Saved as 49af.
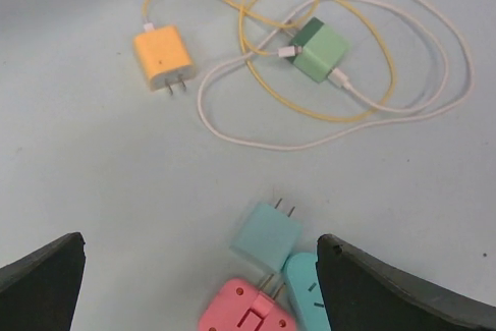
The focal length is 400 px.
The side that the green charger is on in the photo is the right.
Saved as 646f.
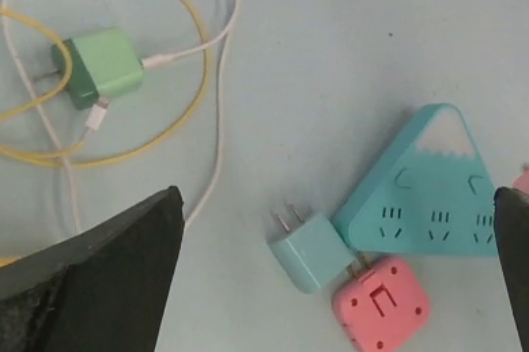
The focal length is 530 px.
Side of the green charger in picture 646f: left.
